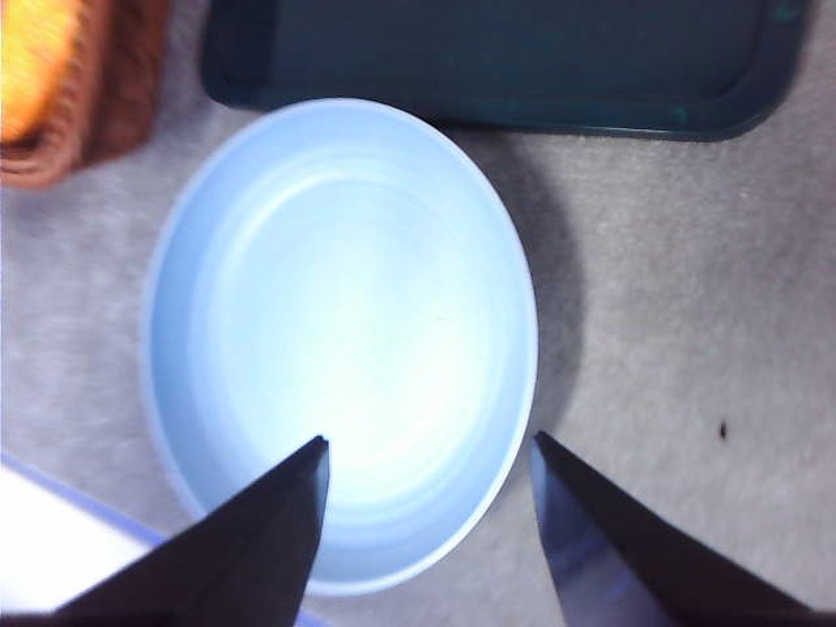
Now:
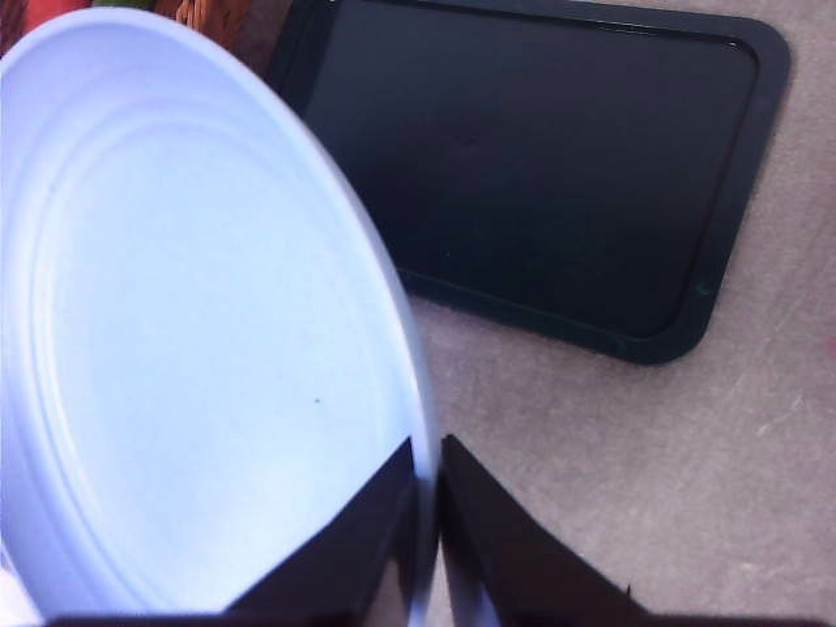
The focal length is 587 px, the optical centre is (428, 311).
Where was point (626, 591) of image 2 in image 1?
[719, 431]
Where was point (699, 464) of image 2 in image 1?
[805, 252]
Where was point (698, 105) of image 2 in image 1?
out of view
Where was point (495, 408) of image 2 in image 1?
[530, 237]
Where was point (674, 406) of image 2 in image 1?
[763, 185]
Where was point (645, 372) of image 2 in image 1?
[719, 149]
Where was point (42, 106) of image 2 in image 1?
out of view
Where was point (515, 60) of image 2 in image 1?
out of view
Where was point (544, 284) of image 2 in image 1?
[572, 66]
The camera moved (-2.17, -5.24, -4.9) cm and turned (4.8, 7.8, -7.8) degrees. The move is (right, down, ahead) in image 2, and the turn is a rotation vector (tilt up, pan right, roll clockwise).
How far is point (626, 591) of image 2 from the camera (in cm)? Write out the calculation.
Same point in image 1: (719, 431)
Lens distortion: small
With the camera's turn undone = (719, 431) rotated by (-4.8, -7.8, 7.8) degrees = (610, 507)
Shift in y = 507 - 591 = -84 px
Pixels from centre = 507 - 311 = 196 px
Depth = (focal length * move down - pixels from centre * move ahead) / shift = (587 * (-5.24) - 196 * (-4.9)) / (-84) = (-3075.88 - (-960.4)) / (-84) = -2115.48 / (-84) = 25.2 cm
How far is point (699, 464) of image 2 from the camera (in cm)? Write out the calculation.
Same point in image 1: (805, 252)
Lens distortion: small
With the camera's turn undone = (805, 252) rotated by (-4.8, -7.8, 7.8) degrees = (701, 346)
Shift in y = 346 - 464 = -118 px
Pixels from centre = 346 - 311 = 35 px
Depth = (focal length * move down - pixels from centre * move ahead) / shift = (587 * (-5.24) - 35 * (-4.9)) / (-118) = (-3075.88 - (-171.5)) / (-118) = -2904.38 / (-118) = 24.6 cm
